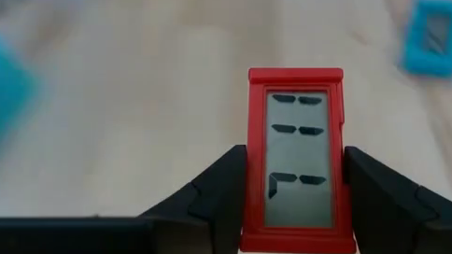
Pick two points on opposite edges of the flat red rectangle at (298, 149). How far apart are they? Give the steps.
Real size: about 5.9 cm
Opposite edges: (298, 68), (298, 253)
Size in the image = 253 - 68 = 185 px
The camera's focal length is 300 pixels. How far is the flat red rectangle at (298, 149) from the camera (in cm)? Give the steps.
Distance = focal length * real size / size in the image = 300 * 5.9 / 185 = 9.6 cm
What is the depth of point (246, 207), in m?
0.091
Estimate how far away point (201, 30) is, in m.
0.295
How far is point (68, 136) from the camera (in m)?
0.255
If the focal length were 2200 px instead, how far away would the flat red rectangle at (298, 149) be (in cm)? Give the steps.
Distance = focal length * real size / size in the image = 2200 * 5.9 / 185 = 70.2 cm
